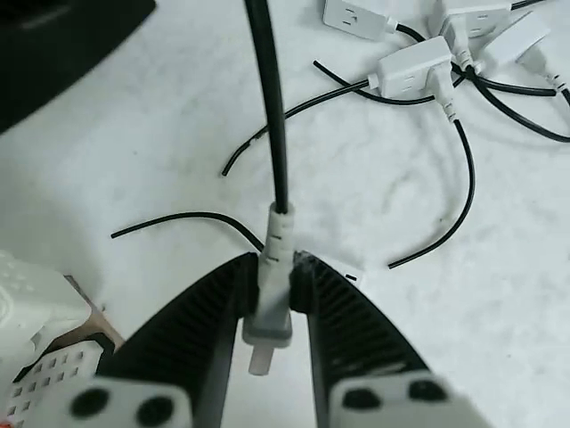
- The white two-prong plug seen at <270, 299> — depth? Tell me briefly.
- The camera is 12.9 centimetres from the white two-prong plug seen at <270, 299>.
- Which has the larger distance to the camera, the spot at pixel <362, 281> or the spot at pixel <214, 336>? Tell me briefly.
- I'd go with the spot at pixel <362, 281>.
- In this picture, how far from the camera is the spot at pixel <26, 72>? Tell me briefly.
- Roughly 14.1 centimetres from the viewpoint.
